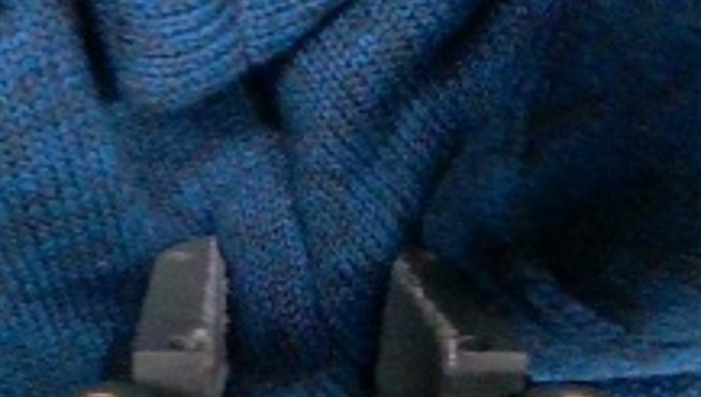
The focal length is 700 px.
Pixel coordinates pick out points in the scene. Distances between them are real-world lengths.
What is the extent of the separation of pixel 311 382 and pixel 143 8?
6.3cm

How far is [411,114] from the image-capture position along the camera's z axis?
0.098 m

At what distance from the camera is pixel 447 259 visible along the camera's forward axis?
3.90 inches

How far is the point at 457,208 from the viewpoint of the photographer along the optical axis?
3.92 inches

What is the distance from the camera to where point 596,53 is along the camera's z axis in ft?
0.357

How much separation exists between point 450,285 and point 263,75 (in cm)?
3.7

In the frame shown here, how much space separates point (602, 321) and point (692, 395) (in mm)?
22

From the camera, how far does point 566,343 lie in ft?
0.307

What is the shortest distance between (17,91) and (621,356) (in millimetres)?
87

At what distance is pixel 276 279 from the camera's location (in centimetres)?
10.2

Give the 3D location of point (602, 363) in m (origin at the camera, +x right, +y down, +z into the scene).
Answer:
(0.031, 0.021, 0.093)

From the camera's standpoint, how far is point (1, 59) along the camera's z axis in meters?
0.103

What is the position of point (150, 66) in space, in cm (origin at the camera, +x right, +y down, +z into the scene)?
(-2.6, -1.7, 8.9)

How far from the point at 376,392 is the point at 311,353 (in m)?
0.012

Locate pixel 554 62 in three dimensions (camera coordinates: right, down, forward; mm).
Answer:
(27, -18, 104)

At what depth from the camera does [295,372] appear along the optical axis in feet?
0.357

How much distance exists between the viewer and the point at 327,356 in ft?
0.362
